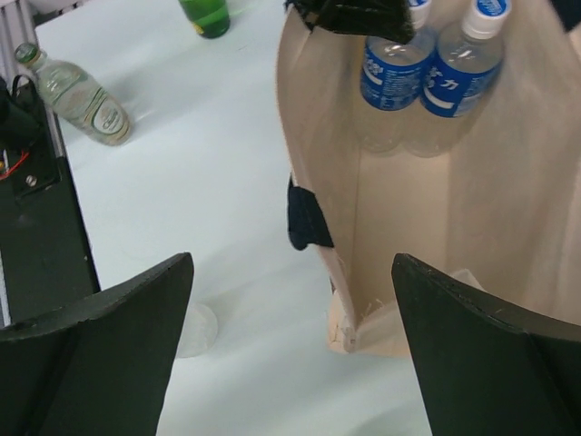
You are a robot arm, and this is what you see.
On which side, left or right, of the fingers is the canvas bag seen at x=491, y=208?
right
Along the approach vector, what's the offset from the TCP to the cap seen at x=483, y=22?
0.222 m
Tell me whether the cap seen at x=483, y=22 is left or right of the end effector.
right
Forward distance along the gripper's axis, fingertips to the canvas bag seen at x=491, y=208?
0.155 m
